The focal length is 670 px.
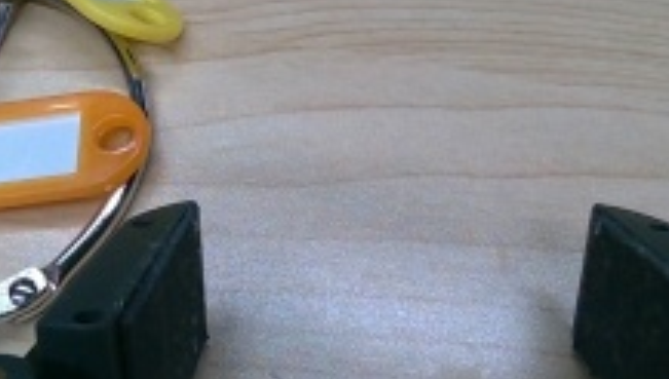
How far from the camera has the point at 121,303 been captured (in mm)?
67

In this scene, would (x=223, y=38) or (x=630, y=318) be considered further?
(x=223, y=38)

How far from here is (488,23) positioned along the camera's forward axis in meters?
0.144

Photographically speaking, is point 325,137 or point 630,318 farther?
point 325,137

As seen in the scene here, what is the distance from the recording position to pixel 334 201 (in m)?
0.122

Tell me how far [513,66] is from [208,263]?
7.3 centimetres

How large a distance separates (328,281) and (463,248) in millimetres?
25

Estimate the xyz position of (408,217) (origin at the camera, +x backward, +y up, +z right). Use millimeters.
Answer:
(-120, -5, 13)

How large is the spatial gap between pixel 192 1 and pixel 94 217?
0.055 metres

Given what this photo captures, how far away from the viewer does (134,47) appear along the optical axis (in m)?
0.139

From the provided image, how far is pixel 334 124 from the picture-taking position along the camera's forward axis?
0.130m

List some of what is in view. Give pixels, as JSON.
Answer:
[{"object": "large metal ring", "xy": [20, 294]}]

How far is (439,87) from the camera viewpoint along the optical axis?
0.443 ft

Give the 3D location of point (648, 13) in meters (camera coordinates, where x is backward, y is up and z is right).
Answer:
(-0.146, 0.038, 0.068)

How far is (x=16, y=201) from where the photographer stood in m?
0.117

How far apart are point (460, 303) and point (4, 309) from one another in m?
0.073

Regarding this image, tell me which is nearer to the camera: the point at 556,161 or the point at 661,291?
the point at 661,291

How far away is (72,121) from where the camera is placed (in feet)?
0.400
